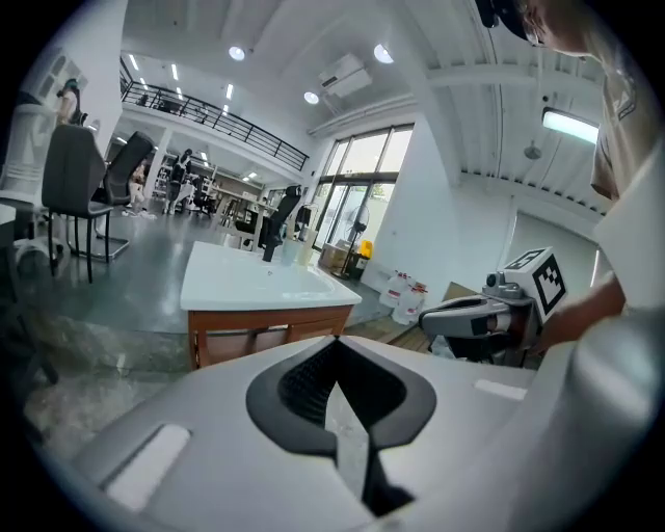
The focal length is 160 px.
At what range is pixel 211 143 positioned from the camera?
11.222 ft

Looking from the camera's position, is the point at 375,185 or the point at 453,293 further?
the point at 375,185

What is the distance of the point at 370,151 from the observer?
3.94 meters

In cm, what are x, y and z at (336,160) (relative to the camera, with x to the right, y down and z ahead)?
(0.8, -351.7, 489.1)

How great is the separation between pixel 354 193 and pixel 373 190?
625 millimetres

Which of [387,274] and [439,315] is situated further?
[387,274]

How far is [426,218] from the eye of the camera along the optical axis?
99.79 inches

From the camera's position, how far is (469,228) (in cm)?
203.1

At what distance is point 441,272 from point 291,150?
20.293 ft

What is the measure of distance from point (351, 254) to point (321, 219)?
2194mm

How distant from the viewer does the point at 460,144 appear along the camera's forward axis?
150.4cm

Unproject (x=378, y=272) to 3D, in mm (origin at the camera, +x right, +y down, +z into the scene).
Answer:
(822, 213, 2939)

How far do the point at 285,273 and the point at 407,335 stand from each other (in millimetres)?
1929

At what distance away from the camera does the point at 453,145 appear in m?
1.49

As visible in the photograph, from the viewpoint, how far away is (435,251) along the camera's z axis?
2377 mm

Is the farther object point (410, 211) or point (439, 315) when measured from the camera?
point (410, 211)

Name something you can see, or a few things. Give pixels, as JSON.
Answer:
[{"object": "cabinet", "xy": [271, 334]}]

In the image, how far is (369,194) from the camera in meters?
3.78
